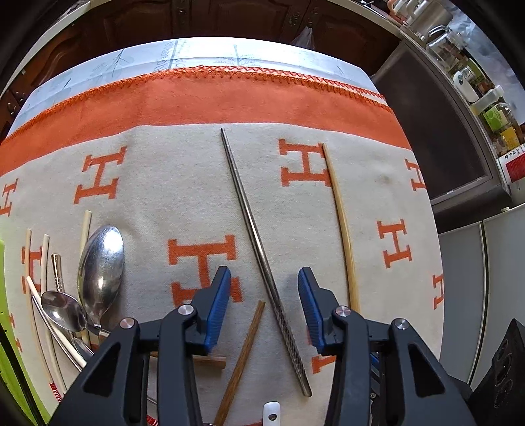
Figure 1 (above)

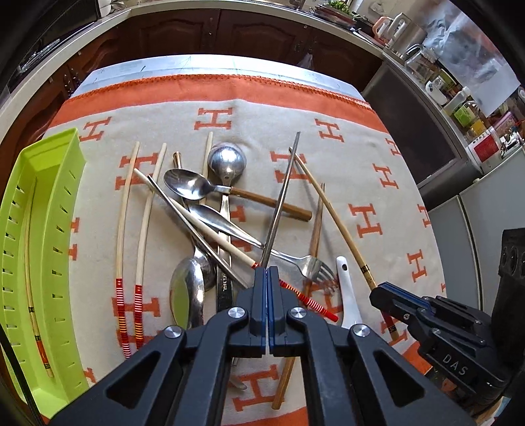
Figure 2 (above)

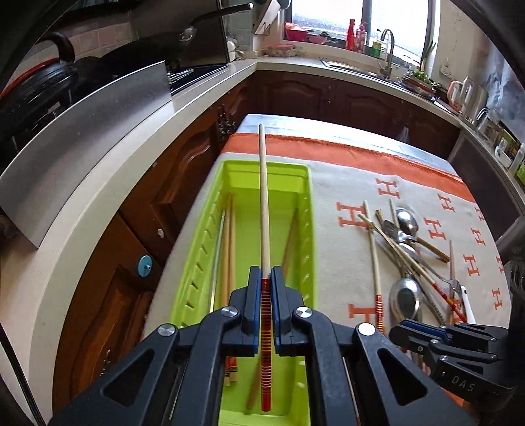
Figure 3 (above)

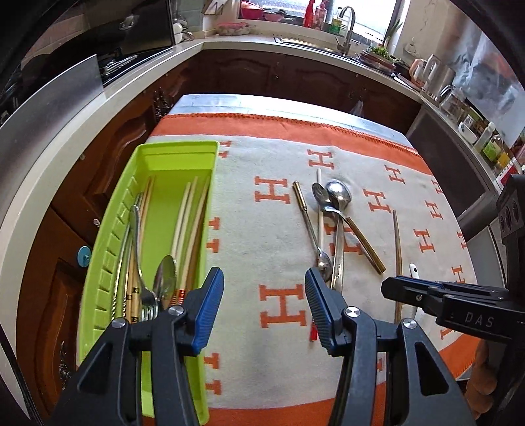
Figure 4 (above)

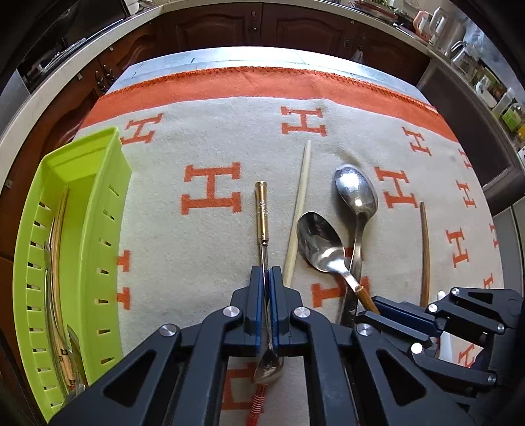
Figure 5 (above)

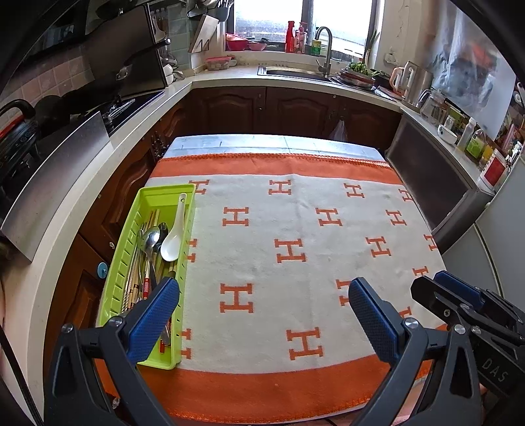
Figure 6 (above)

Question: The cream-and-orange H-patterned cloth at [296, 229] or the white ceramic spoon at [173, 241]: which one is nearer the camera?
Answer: The white ceramic spoon

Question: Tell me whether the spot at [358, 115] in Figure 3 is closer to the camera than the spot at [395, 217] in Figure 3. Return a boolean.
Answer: False

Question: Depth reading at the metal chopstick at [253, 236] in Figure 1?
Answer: 137 millimeters

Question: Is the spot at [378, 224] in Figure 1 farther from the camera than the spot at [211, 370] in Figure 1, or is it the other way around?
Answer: The spot at [378, 224] in Figure 1

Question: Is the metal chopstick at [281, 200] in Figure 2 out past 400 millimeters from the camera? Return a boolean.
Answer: False

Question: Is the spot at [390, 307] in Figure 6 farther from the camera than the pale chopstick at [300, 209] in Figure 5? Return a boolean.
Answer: False

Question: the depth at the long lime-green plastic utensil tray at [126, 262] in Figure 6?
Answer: 270 millimeters

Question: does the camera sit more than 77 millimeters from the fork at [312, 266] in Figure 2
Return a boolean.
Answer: True

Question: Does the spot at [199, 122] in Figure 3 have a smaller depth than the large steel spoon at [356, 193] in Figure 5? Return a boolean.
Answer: False

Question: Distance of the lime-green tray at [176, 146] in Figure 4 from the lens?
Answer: 236 millimeters

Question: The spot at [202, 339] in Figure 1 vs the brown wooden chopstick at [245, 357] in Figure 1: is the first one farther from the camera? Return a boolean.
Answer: False

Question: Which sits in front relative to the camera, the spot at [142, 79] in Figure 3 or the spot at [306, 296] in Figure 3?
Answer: The spot at [306, 296] in Figure 3

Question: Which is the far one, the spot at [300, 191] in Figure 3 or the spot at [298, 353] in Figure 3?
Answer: The spot at [300, 191] in Figure 3

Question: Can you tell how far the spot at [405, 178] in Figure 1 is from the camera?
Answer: 193 millimeters

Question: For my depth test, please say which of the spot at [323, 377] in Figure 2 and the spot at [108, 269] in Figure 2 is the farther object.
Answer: The spot at [108, 269] in Figure 2

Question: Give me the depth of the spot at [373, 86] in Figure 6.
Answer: 863 millimeters

